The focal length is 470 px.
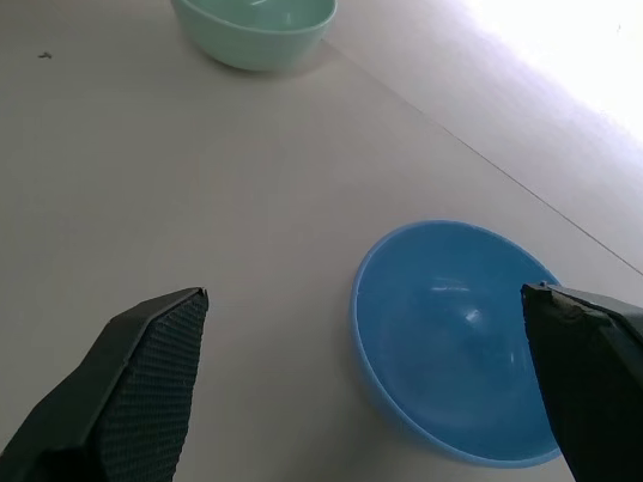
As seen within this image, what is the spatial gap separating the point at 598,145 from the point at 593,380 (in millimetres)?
464

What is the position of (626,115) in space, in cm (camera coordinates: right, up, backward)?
(33.0, 13.6, -50.7)

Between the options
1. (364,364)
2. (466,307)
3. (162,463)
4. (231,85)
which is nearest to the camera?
(162,463)

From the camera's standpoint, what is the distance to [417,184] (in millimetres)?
358

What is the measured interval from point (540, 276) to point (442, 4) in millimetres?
400

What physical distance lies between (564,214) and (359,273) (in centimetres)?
24.0

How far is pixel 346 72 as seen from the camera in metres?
0.413

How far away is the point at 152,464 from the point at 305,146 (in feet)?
0.970

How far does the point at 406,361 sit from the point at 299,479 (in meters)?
0.081

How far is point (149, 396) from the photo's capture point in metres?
0.071

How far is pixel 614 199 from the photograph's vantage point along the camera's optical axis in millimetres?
417

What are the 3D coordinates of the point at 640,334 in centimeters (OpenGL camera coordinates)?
(4.7, -1.4, -6.8)

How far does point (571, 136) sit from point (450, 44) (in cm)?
15.4

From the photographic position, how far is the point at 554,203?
0.390m

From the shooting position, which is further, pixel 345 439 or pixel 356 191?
pixel 356 191

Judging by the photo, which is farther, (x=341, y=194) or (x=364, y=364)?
(x=341, y=194)

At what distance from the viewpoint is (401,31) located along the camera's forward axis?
47.9 cm

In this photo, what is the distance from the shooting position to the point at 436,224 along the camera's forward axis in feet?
0.853

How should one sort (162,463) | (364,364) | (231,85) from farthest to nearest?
(231,85), (364,364), (162,463)

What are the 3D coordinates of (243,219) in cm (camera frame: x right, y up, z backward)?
(-4.9, 1.3, -29.7)

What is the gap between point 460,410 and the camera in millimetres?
241

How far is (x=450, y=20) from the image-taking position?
20.50 inches

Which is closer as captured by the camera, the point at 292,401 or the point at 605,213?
the point at 292,401
